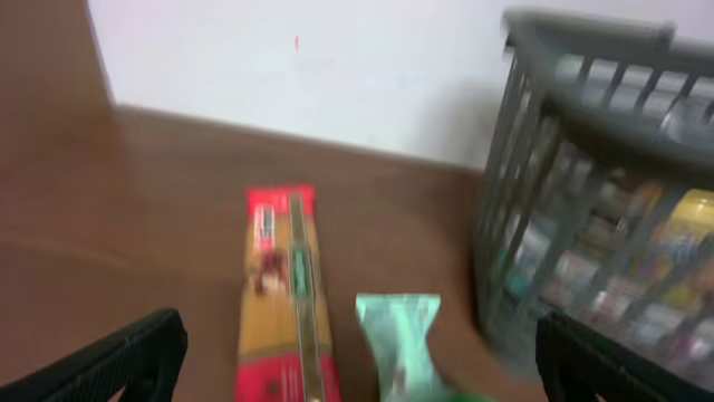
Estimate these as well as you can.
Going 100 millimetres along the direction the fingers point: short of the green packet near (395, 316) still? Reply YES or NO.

YES

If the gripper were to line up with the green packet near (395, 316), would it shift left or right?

Right for the green packet near (395, 316).

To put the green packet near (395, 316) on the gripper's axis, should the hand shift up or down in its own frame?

It's down.

